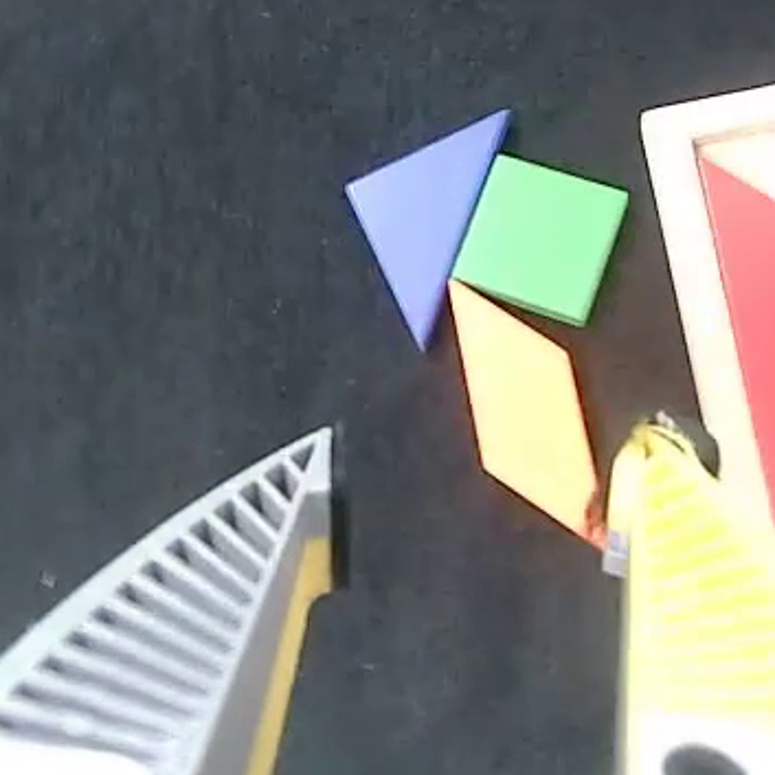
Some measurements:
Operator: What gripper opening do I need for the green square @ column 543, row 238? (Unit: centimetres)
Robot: 3.4
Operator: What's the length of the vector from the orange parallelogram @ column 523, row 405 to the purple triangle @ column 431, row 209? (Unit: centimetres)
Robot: 5.5
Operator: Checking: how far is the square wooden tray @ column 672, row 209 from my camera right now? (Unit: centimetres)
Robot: 24.5
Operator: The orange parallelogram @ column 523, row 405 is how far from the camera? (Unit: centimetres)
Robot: 23.7
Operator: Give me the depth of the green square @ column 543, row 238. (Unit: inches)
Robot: 9.7
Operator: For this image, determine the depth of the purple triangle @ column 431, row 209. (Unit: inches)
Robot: 9.9
